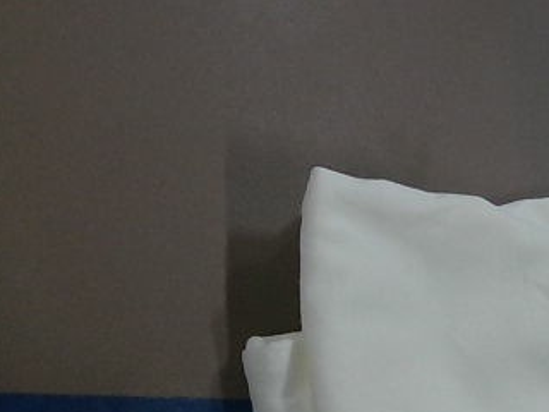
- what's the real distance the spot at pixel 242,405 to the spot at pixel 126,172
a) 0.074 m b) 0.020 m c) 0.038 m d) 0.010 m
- a)
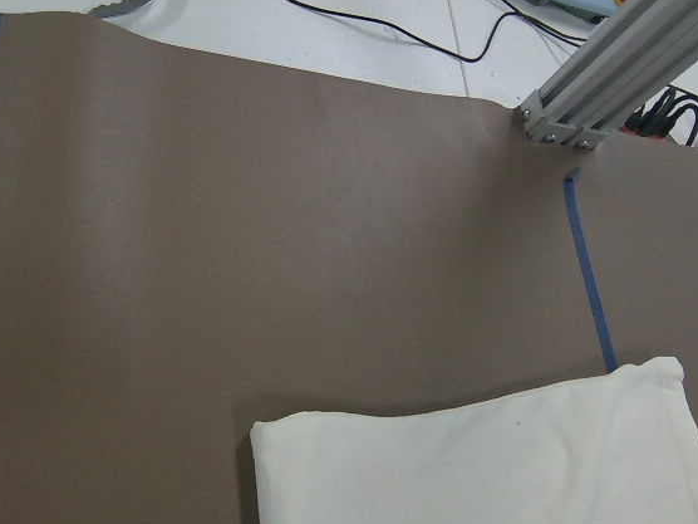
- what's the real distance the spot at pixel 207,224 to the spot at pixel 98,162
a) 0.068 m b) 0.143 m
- a)
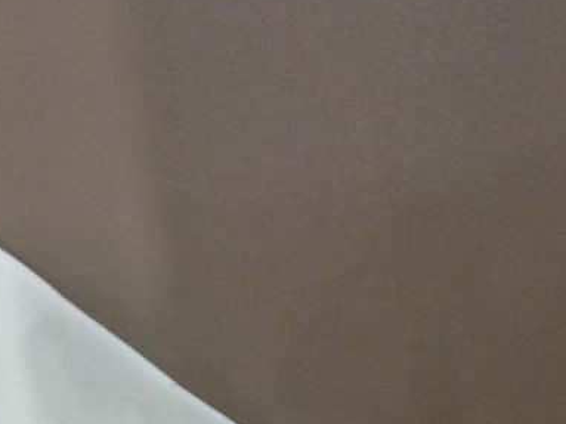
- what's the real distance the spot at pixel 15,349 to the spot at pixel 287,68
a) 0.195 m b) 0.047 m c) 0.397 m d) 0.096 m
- d)
